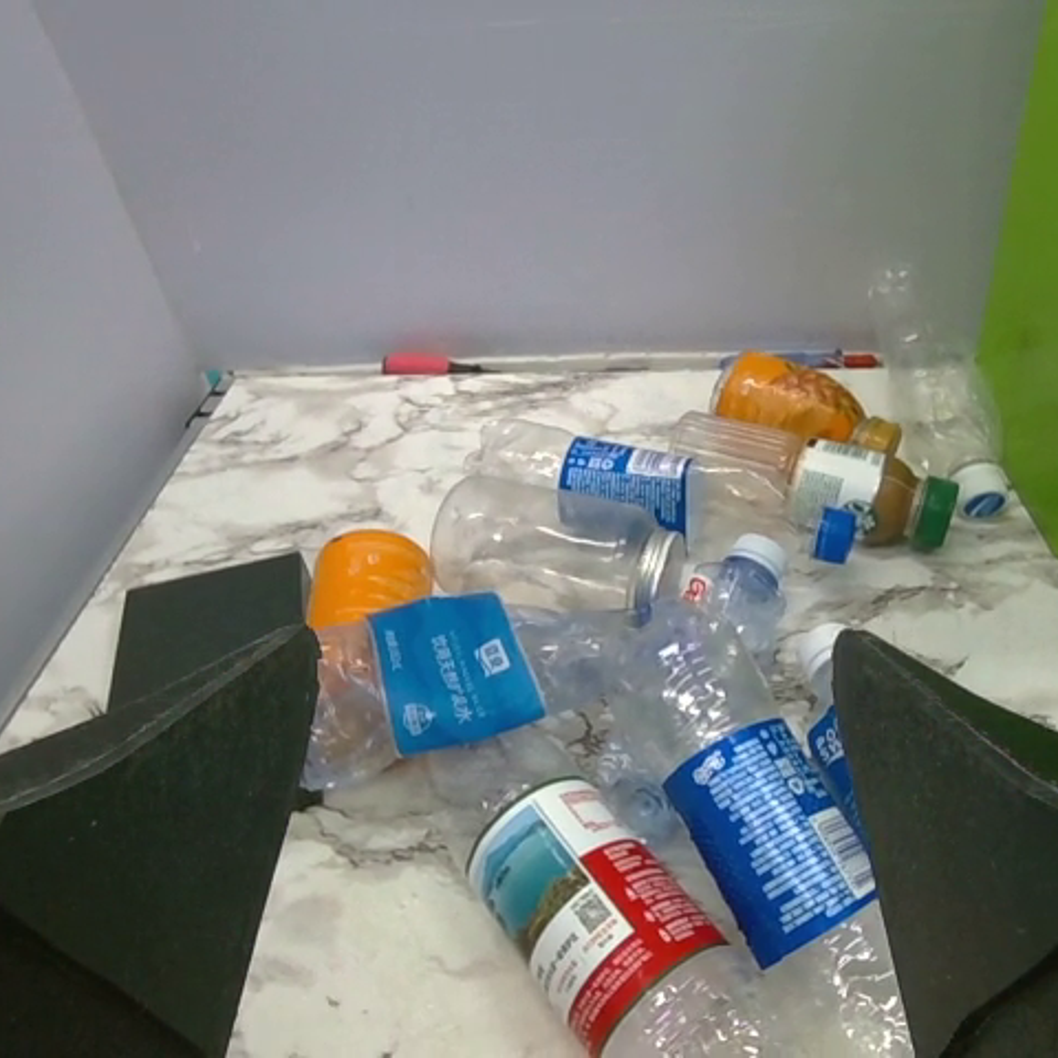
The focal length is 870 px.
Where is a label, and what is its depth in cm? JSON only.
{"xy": [598, 920], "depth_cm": 30.1}
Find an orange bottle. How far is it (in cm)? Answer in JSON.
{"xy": [765, 391], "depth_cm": 54.8}
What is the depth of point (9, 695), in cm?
49.7
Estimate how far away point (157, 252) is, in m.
0.667
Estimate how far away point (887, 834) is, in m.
0.121
